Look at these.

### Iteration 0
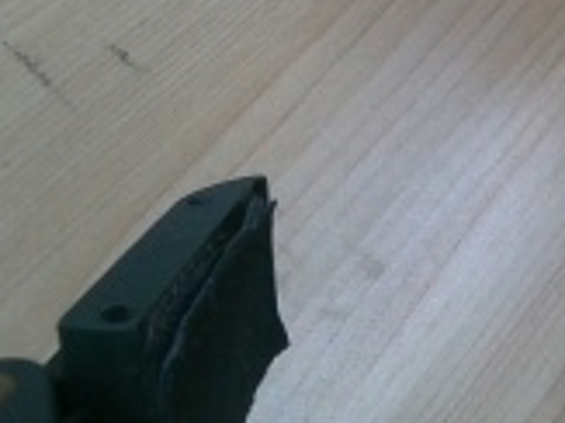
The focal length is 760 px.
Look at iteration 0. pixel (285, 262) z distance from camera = 209 millimetres.
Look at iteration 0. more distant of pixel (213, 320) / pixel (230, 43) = Pixel (230, 43).

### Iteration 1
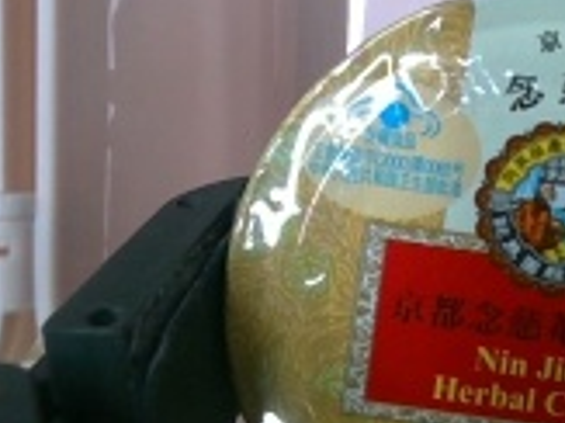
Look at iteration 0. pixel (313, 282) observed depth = 206 millimetres.
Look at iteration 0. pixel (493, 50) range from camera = 221 millimetres.
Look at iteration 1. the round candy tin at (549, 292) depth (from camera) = 67 millimetres.
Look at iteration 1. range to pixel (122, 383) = 67 millimetres.
